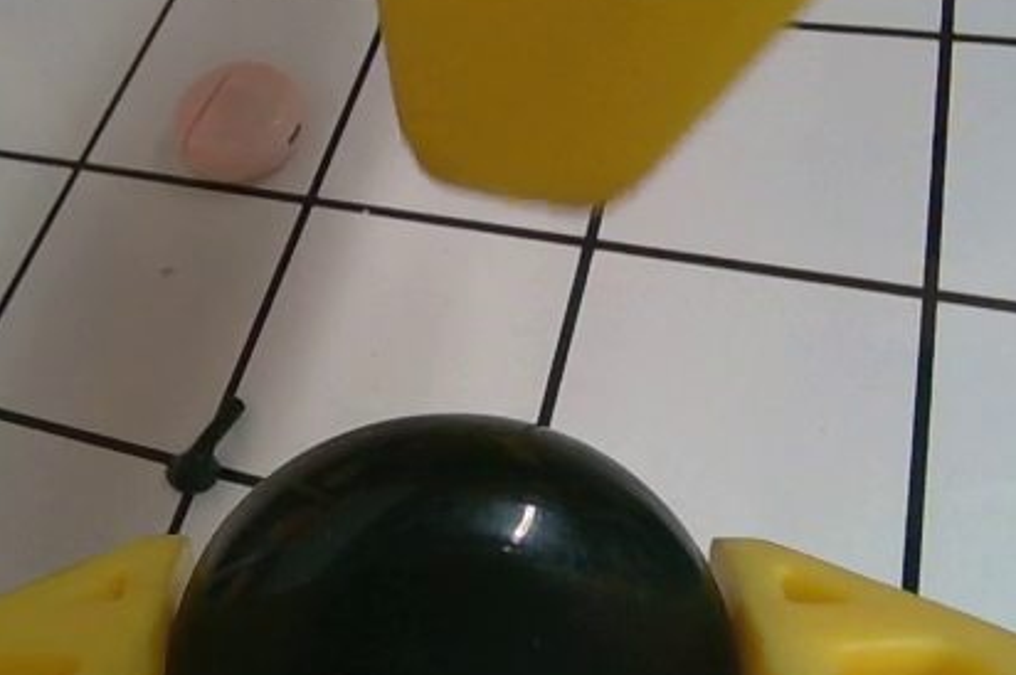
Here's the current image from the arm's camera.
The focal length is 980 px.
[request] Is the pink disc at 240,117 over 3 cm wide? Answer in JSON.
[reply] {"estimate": true}
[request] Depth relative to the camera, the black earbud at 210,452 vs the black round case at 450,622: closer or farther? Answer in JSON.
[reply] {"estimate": "farther"}
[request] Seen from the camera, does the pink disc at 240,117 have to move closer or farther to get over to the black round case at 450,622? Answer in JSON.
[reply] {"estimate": "closer"}
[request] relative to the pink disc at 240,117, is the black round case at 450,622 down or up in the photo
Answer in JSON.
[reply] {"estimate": "down"}
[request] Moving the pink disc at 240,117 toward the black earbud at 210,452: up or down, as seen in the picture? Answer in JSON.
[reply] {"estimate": "down"}
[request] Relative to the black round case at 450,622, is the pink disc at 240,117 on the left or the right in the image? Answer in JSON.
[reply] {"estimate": "left"}
